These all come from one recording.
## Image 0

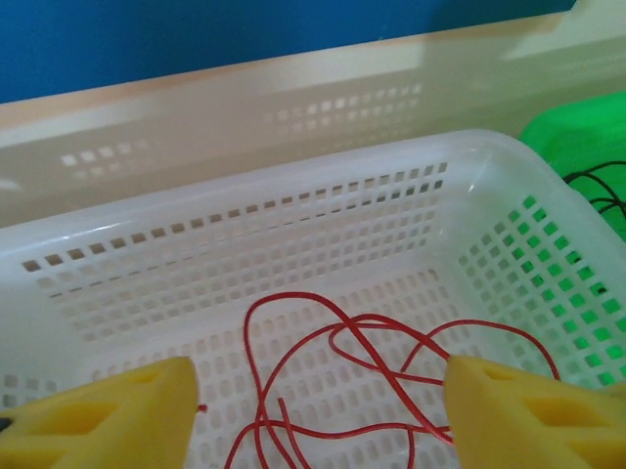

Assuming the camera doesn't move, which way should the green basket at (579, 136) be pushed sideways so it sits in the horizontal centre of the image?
left

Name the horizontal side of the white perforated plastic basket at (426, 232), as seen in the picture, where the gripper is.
left

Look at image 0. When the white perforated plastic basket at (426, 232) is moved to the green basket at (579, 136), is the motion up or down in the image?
up

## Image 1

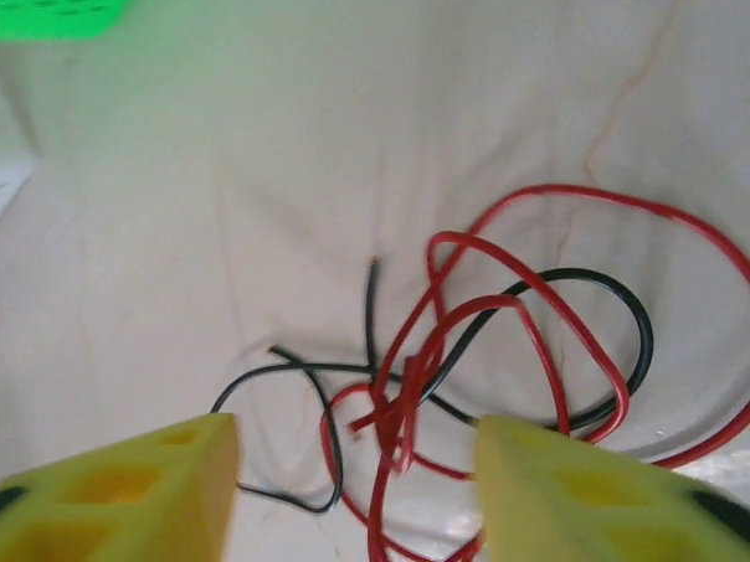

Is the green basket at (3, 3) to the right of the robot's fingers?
no

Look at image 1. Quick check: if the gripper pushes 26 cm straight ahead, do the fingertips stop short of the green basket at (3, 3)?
no

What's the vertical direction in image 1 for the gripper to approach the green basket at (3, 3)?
up

